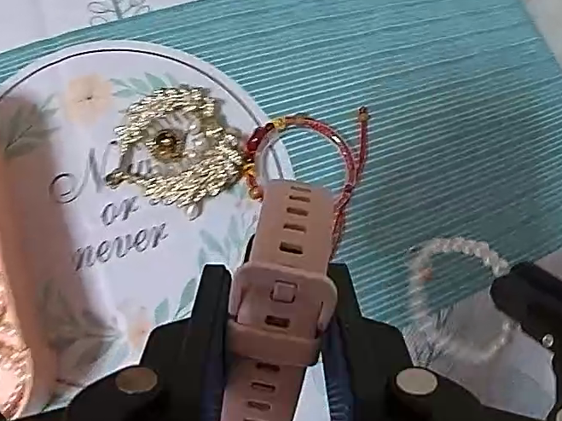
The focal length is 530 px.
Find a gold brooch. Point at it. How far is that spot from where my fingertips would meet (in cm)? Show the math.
Where the fingertips would meet: at (264, 287), depth ≈ 13.1 cm
Gold brooch: at (194, 154), depth ≈ 29.0 cm
Forward = object depth - fingertip depth = 29.0 - 13.1 = 15.9 cm
Right of the fingertips ≈ -3.9 cm
Down from the fingertips ≈ -3.3 cm
Distance = √(forward² + right² + down²) = √(15.9² + (-3.9)² + (-3.3)²) = 16.7 cm
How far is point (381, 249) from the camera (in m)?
0.29
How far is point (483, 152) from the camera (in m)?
0.32
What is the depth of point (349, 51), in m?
0.33
